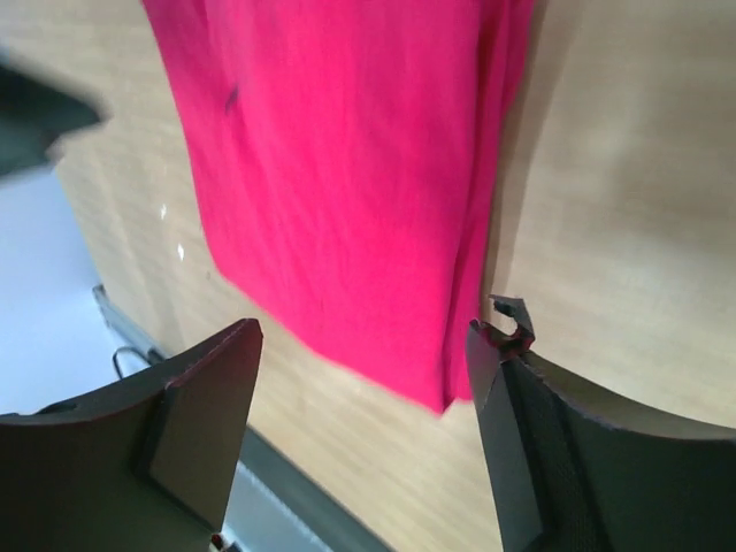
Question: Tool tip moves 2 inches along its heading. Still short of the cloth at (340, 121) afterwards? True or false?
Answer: true

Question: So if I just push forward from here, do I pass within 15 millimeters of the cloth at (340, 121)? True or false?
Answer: false

